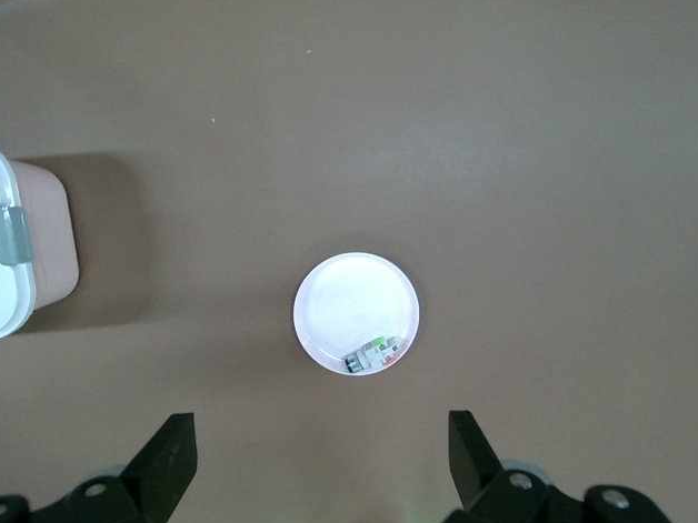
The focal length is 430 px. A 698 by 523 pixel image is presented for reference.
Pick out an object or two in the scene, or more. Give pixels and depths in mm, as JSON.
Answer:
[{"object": "pink plate", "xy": [352, 301], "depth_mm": 646}]

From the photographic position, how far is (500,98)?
614 mm

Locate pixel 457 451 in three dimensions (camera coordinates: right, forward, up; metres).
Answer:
(0.035, 0.138, -0.062)

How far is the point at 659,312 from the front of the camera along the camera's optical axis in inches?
25.44

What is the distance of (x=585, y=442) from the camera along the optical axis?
670mm

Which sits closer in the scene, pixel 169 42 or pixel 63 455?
pixel 169 42

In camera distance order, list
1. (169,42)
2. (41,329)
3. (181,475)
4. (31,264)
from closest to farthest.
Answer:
1. (181,475)
2. (31,264)
3. (169,42)
4. (41,329)

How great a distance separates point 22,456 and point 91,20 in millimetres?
677

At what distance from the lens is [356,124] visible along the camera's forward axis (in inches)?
24.42

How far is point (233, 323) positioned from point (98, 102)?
1.237 ft

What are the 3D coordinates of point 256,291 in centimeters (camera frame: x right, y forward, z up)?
(-14.0, 64.9, -4.5)

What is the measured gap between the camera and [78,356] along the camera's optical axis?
2.173ft

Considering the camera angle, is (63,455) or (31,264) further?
(63,455)

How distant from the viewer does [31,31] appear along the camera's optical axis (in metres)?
0.609

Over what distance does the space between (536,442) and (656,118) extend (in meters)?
0.518

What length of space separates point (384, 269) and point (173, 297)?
0.320 m

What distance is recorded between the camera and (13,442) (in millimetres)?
679

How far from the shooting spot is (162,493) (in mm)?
123
